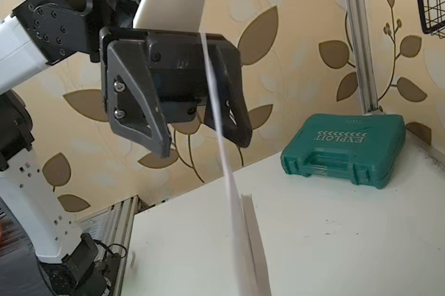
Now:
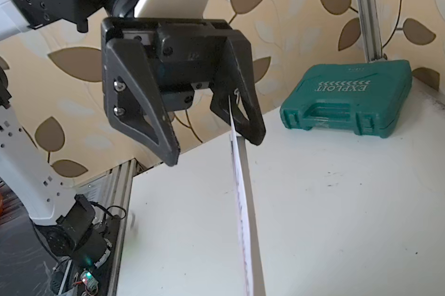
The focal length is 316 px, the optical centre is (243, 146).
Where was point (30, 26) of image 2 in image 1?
moved
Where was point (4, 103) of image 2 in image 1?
[27, 146]
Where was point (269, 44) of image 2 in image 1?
[272, 93]
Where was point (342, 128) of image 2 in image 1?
[340, 177]
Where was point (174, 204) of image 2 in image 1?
[175, 244]
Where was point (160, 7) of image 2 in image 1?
moved
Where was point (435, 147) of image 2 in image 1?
[428, 200]
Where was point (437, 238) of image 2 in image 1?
[430, 291]
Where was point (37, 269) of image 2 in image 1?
out of view
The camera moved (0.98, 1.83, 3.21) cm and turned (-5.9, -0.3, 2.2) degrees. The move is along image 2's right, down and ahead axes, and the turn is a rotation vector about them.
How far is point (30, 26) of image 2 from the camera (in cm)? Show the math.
Match in image 1: it moved, so can't triangulate
Estimated depth ≈ 31.5 cm
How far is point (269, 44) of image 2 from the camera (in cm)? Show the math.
Match in image 1: (272, 93)
Lens distortion: small, but non-square pixels can throw off triangulation
Estimated depth ≈ 84.1 cm
